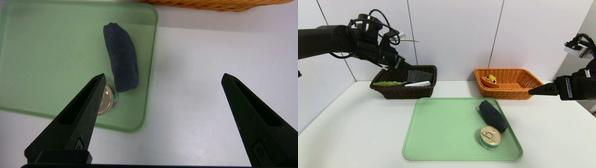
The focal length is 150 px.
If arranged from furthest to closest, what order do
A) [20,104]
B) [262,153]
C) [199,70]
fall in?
[20,104] → [199,70] → [262,153]

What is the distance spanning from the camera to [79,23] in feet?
1.12

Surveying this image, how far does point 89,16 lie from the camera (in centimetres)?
34.0

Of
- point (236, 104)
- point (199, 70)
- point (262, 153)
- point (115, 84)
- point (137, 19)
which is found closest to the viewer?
point (262, 153)

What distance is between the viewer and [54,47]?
13.65 inches

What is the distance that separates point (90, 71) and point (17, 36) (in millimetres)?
213

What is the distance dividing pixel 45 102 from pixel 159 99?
25.7 cm

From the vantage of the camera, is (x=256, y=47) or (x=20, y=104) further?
(x=20, y=104)

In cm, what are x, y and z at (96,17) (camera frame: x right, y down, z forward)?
(-12.2, -15.1, 33.7)

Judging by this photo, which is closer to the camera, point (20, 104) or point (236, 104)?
point (236, 104)

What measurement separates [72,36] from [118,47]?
14.7cm

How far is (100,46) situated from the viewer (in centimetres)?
33.0

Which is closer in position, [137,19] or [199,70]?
[199,70]

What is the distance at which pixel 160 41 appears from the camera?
1.038 ft

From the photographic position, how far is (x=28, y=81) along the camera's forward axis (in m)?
0.35

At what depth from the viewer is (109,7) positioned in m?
0.33

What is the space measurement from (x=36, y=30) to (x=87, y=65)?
0.16 meters

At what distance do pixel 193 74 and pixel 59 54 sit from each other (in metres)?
0.30

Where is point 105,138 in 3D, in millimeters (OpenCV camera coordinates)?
(-94, 112, 317)

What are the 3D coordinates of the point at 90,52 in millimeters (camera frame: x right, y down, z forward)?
(-133, -72, 333)

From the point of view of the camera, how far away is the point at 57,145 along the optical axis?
0.07 meters

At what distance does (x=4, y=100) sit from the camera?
1.168ft

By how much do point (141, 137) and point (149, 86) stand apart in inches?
4.11
